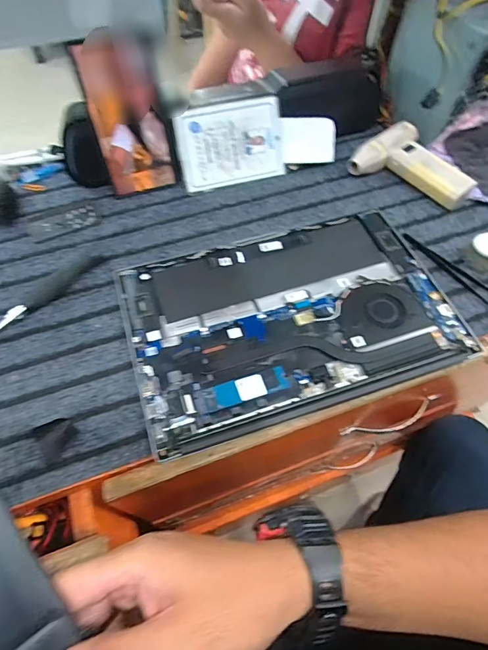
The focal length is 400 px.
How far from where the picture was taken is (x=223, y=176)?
517mm

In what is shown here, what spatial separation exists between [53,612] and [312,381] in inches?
9.80

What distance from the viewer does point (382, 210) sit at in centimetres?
49.7

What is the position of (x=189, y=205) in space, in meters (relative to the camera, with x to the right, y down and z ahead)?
(-0.070, -0.152, 0.505)

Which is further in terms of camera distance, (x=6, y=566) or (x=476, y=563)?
(x=476, y=563)

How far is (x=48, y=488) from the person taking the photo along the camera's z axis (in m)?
0.329

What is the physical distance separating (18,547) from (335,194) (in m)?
0.487

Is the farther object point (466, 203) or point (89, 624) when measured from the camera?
point (466, 203)

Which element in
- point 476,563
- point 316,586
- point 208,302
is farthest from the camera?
point 208,302

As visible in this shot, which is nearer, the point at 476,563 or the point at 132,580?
the point at 132,580

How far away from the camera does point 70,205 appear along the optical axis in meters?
0.501

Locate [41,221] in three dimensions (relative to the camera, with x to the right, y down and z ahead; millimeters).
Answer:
(-248, -126, 484)

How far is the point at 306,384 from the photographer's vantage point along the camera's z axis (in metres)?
0.365

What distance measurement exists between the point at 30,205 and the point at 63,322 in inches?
7.42

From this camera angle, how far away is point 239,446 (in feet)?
1.152

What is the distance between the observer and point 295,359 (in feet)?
1.233

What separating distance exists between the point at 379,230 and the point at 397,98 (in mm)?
257

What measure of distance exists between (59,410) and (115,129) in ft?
1.036

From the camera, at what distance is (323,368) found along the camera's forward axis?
37.3 cm

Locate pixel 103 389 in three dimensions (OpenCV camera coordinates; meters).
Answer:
(-0.133, 0.061, 0.375)

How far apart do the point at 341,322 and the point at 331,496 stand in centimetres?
80.8

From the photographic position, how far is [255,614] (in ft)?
0.650

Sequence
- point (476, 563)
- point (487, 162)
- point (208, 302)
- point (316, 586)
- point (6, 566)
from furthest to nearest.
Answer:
point (487, 162), point (208, 302), point (476, 563), point (316, 586), point (6, 566)
